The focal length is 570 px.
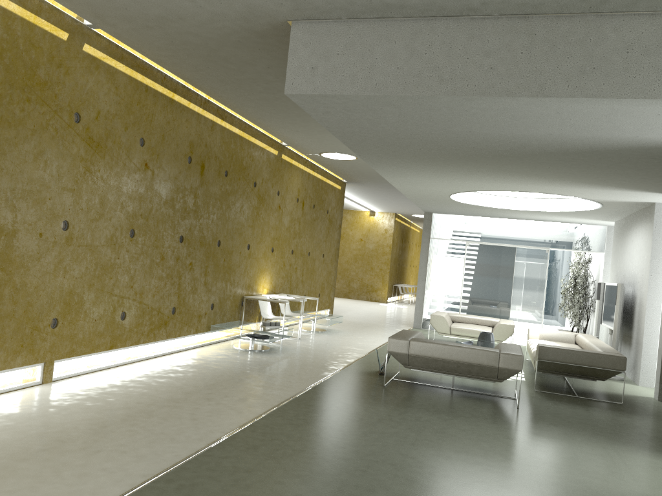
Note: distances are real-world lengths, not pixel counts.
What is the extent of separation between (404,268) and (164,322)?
58.0 feet

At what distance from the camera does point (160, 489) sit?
3.22 metres

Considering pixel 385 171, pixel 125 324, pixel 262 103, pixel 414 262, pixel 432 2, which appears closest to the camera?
pixel 432 2

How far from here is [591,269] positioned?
13744 millimetres

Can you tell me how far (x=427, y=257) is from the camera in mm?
13282

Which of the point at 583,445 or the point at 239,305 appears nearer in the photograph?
the point at 583,445

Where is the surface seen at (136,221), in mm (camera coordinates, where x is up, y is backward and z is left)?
(286, -6263, 2129)

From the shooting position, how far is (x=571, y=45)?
4088 mm

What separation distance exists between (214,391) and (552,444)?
3.11m

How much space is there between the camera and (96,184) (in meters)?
5.60

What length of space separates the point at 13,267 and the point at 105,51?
226 centimetres

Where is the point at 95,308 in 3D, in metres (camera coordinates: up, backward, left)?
(-0.61, -5.76, 2.37)

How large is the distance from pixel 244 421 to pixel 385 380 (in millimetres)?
2642

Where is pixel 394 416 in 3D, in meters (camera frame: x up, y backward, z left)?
(-1.56, -5.31, -0.58)

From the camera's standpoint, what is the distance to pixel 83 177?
543 centimetres

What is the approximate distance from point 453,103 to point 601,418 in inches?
151

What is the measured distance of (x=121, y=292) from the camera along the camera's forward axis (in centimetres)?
614

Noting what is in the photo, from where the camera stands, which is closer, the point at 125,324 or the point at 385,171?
the point at 125,324

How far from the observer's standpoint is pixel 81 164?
538 centimetres

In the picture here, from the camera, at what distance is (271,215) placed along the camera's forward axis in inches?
388

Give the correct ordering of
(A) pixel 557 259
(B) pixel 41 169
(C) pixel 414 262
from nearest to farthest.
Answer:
1. (B) pixel 41 169
2. (A) pixel 557 259
3. (C) pixel 414 262

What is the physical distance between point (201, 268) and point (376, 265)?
13.6 metres

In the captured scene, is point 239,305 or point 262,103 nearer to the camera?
point 262,103
